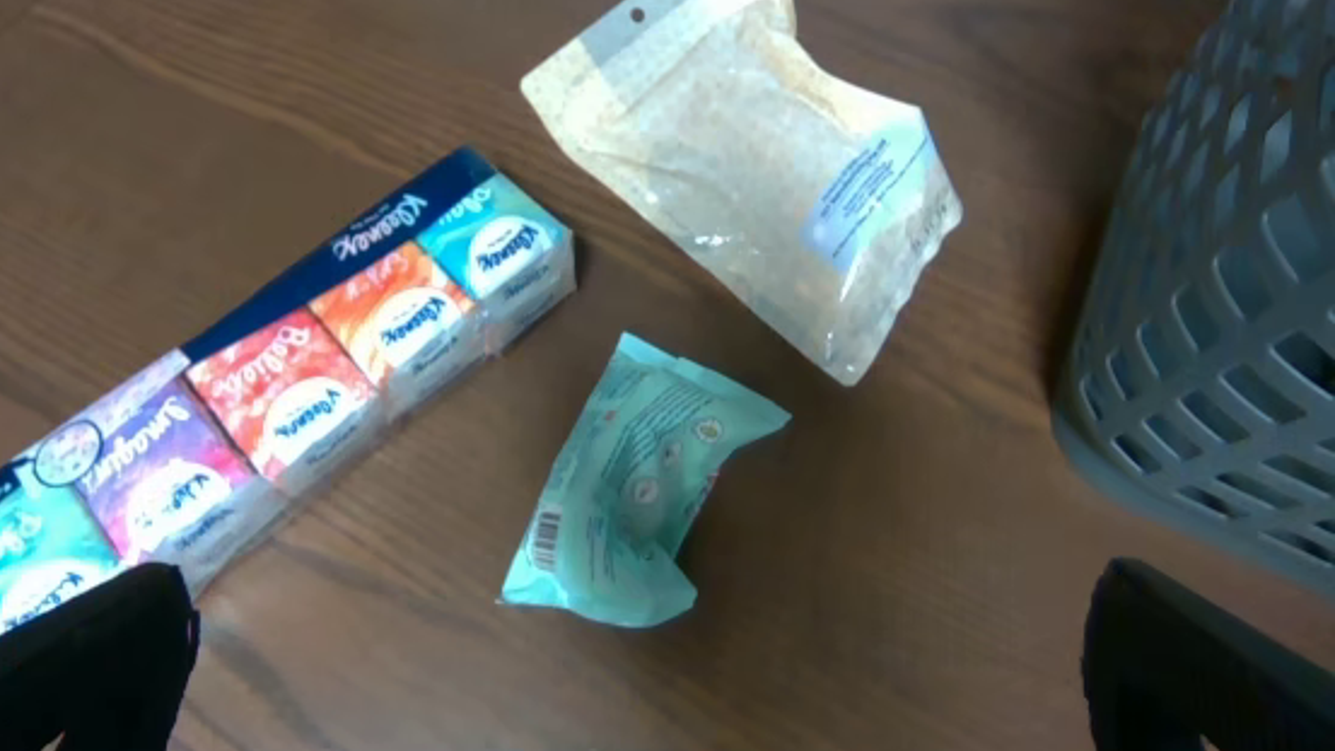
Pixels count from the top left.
Sweeping your gaze up the frame from its lower edge, which would you notice first, the white translucent pouch or the teal packet at (672, 416)? the teal packet
Turn the image a quarter turn anticlockwise: which of the white translucent pouch or the teal packet at (672, 416) is then nearer the right-hand edge? the teal packet
